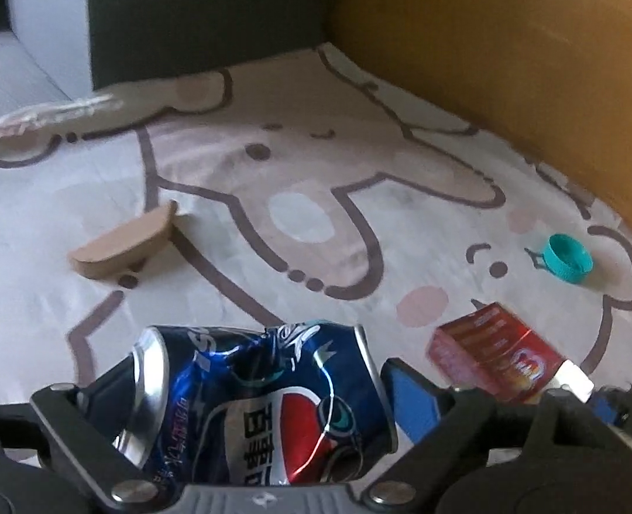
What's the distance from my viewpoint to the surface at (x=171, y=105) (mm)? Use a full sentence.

Measured from the camera, the surface at (x=171, y=105) is 440 mm away.

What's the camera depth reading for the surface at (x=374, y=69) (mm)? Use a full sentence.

The surface at (x=374, y=69) has a depth from the camera of 574 mm.

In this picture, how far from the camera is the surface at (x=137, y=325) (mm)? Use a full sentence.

Looking through the camera, the surface at (x=137, y=325) is about 241 mm away.

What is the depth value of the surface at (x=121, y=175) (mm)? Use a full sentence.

The surface at (x=121, y=175) lies at roughly 342 mm from the camera.

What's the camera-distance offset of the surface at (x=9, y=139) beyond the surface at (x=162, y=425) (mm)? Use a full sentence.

The extra depth of the surface at (x=9, y=139) over the surface at (x=162, y=425) is 229 mm.

